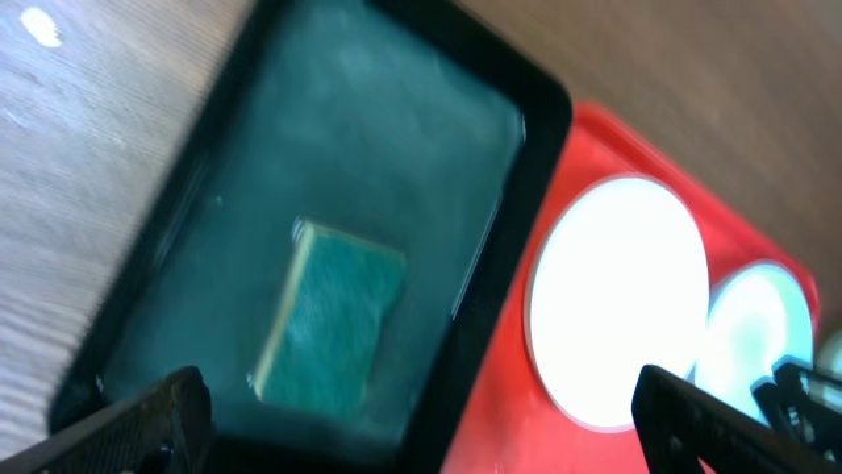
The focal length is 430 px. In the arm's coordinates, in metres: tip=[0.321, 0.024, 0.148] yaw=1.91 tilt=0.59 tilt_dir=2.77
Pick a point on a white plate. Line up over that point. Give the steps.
White plate: pixel (615, 304)
Spot straight below the gripper: (316, 298)
Error right in the image ≈ 0.236 m
Error up in the image ≈ -0.022 m
Image right, in the arm's axes = (cos(yaw), sin(yaw)) = (cos(1.91), sin(1.91)) = (-0.333, 0.943)
Image up, in the arm's axes = (-sin(yaw), cos(yaw)) = (-0.943, -0.333)
Move = error right * image right + error up * image up = 0.236 * (-0.333, 0.943) + (-0.022) * (-0.943, -0.333) = (-0.058, 0.230) m
Target = tip + move = (0.321, 0.024) + (-0.058, 0.230) = (0.263, 0.254) m
Distance to move = sqrt((-0.058)^2 + 0.230^2) = 0.237 m
Lined up before moving (within 0.02 m)? 0.237 >= 0.02, so no
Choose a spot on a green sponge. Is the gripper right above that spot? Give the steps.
Green sponge: pixel (346, 270)
Spot straight below the gripper: (316, 298)
Error right in the image ≈ 0.016 m
Error up in the image ≈ 0.015 m
Image right, in the arm's axes = (cos(yaw), sin(yaw)) = (cos(1.91), sin(1.91)) = (-0.333, 0.943)
Image up, in the arm's axes = (-sin(yaw), cos(yaw)) = (-0.943, -0.333)
Move = error right * image right + error up * image up = 0.016 * (-0.333, 0.943) + 0.015 * (-0.943, -0.333) = (-0.019, 0.010) m
Target = tip + move = (0.321, 0.024) + (-0.019, 0.010) = (0.302, 0.034) m
Distance to move = sqrt((-0.019)^2 + 0.010^2) = 0.021 m
Lined up (within 0.02 m)? 0.021 >= 0.02, so no
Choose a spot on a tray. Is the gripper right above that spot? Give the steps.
Tray: pixel (308, 149)
Spot straight below the gripper: (316, 298)
Error right in the image ≈ -0.001 m
Error up in the image ≈ 0.080 m
Image right, in the arm's axes = (cos(yaw), sin(yaw)) = (cos(1.91), sin(1.91)) = (-0.333, 0.943)
Image up, in the arm's axes = (-sin(yaw), cos(yaw)) = (-0.943, -0.333)
Move = error right * image right + error up * image up = -0.001 * (-0.333, 0.943) + 0.080 * (-0.943, -0.333) = (-0.075, -0.028) m
Target = tip + move = (0.321, 0.024) + (-0.075, -0.028) = (0.246, -0.004) m
Distance to move = sqrt((-0.075)^2 + (-0.028)^2) = 0.080 m
Lined up (within 0.02 m)? 0.080 >= 0.02, so no
